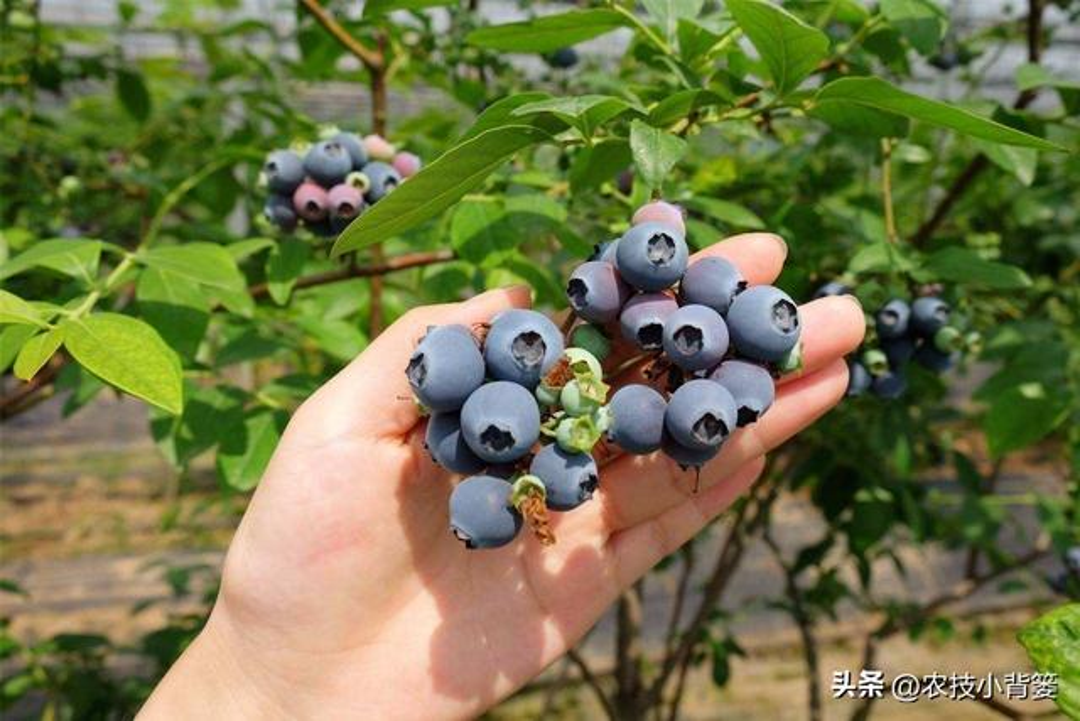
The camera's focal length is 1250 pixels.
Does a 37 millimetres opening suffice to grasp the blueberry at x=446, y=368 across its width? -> yes
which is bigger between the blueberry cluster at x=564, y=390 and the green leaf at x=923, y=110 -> the blueberry cluster
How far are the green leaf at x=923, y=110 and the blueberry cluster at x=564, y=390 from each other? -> approx. 105 millimetres
